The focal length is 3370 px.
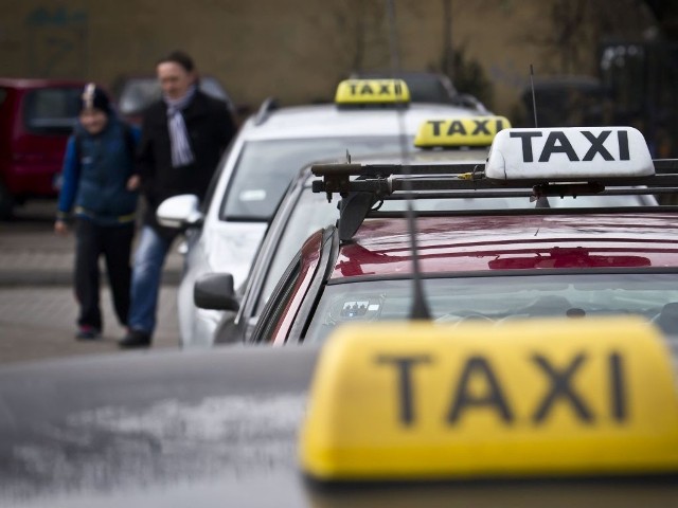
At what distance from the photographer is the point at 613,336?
2717 mm

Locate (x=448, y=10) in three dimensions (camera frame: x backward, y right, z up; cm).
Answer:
(-5678, 185, 411)

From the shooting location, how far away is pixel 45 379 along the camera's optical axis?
3.11m

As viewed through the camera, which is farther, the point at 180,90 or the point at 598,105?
the point at 598,105

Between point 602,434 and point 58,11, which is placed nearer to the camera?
point 602,434

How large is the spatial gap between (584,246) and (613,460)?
4.51 m

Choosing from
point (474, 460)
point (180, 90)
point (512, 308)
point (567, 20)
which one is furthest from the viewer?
point (567, 20)

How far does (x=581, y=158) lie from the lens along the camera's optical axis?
7.21 m

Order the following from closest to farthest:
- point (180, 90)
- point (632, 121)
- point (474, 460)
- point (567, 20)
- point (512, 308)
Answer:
point (474, 460), point (512, 308), point (180, 90), point (632, 121), point (567, 20)

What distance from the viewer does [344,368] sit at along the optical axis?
8.69 ft

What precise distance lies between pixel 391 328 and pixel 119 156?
1843 cm

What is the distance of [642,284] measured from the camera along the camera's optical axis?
22.4 ft

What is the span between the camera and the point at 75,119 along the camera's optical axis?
39094 millimetres

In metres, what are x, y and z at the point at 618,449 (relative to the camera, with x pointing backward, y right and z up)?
(-2.60, 0.22, -0.15)

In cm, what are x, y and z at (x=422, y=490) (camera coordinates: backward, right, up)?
(-261, 6, -18)

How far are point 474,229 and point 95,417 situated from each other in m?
4.60

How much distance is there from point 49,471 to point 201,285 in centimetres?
798

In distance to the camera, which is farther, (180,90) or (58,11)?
(58,11)

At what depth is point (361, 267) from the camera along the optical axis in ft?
23.6

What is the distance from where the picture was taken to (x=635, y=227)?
7.60 metres

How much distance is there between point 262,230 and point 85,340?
6.73m

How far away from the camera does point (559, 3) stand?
53250mm

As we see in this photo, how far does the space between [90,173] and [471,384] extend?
1859cm
